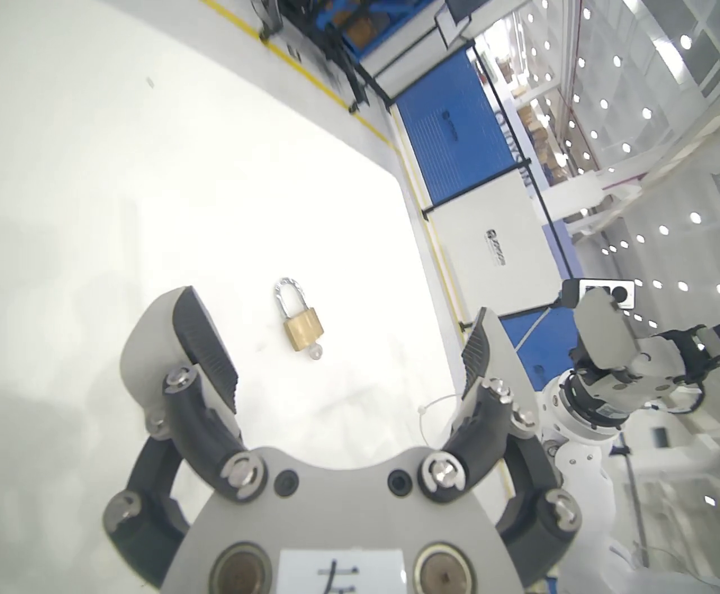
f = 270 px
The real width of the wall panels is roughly 0.866m.
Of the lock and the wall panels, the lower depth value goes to the lock.
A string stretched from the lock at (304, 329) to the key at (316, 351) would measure 0.035m.
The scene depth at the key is 0.310m.
